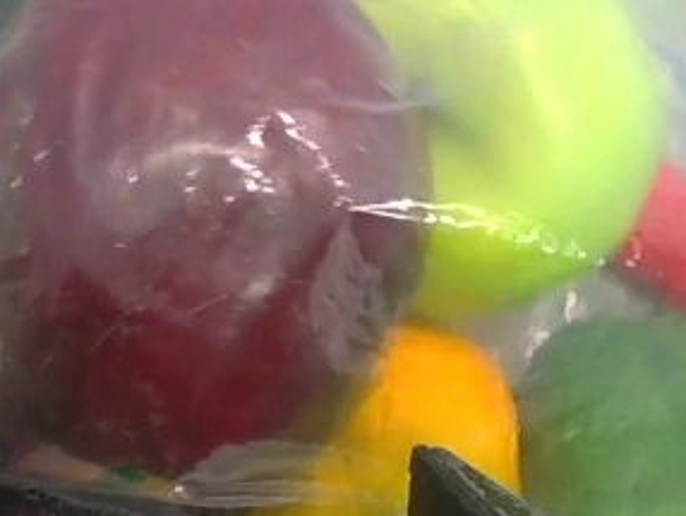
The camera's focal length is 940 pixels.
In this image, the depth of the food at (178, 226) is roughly 134 millimeters.
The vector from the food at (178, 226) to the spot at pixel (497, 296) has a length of 73 millimeters.
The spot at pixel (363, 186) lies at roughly 151 millimeters from the camera.
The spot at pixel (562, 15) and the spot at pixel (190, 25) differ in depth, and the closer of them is the spot at pixel (190, 25).
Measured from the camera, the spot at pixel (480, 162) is 174 millimeters away.
